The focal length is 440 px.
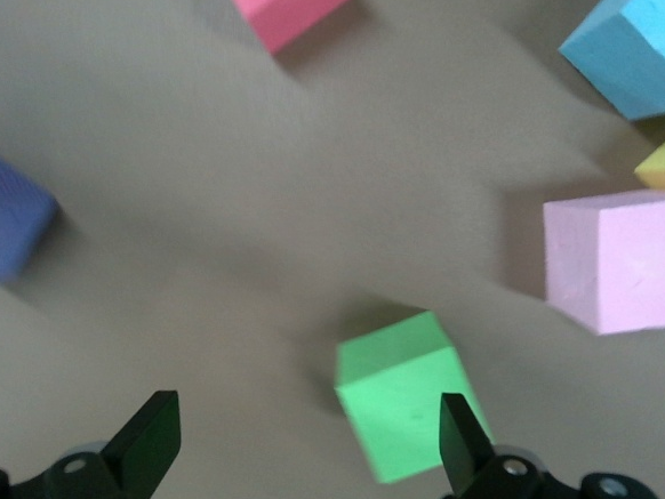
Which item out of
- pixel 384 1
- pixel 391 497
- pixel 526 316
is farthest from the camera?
pixel 391 497

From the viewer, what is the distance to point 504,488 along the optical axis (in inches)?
3.80

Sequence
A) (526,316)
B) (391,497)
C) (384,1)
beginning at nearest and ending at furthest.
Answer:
1. (384,1)
2. (526,316)
3. (391,497)

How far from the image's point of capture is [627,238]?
20.7cm

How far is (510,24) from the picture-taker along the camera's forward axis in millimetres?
246

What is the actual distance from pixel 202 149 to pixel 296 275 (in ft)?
0.31

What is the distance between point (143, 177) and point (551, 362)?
10.98 inches

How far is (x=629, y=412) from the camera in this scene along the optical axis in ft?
0.93

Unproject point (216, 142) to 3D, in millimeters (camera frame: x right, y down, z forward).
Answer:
(-69, -64, 263)

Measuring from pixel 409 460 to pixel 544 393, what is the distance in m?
0.11

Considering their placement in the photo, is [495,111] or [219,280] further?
[219,280]

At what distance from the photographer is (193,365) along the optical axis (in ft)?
0.94

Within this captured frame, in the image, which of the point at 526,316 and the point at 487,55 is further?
the point at 526,316

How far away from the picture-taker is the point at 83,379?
0.958 feet

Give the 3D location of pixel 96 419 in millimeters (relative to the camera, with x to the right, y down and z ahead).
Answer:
(-158, 114, 296)

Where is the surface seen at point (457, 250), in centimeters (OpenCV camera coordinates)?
(7.6, 0.1, 26.9)

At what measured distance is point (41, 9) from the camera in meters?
0.26

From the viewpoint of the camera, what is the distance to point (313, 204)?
26.7 cm

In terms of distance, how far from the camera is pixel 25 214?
25.8 cm

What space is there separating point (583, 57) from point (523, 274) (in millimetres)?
125

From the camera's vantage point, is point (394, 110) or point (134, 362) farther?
point (134, 362)

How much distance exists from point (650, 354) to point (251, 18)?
0.993 ft

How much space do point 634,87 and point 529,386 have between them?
0.600 ft
